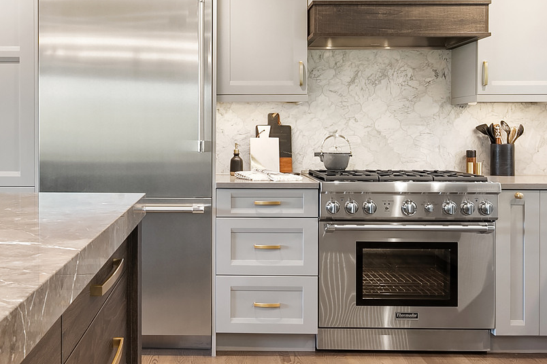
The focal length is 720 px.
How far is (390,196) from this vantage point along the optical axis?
12.3 ft

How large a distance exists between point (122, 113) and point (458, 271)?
6.26ft

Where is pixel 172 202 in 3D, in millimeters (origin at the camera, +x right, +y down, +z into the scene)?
(-530, 106, 3728)

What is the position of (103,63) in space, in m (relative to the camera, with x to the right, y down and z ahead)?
(-0.88, -0.61, 3.70)

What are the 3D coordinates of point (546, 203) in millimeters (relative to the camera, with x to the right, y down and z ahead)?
(1366, 119, 3857)

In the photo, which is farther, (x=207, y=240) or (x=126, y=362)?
(x=207, y=240)

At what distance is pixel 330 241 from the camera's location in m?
3.77

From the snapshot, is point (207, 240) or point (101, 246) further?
point (207, 240)

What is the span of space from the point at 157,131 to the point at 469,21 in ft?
5.71

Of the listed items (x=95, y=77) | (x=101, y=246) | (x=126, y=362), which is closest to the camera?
(x=101, y=246)

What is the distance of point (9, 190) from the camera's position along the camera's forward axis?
12.3ft

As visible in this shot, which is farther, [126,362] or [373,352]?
[373,352]

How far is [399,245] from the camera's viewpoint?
12.5ft

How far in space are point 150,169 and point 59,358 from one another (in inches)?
106

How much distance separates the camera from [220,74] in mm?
4056

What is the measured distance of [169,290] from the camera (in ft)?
12.2

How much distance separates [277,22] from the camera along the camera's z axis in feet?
13.4

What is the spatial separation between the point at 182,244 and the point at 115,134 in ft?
2.20

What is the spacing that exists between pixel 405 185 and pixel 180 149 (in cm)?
115

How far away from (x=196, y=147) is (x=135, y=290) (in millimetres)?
1747

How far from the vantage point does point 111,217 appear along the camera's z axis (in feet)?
5.25

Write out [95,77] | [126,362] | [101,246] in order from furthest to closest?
[95,77] > [126,362] > [101,246]

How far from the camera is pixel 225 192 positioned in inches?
148
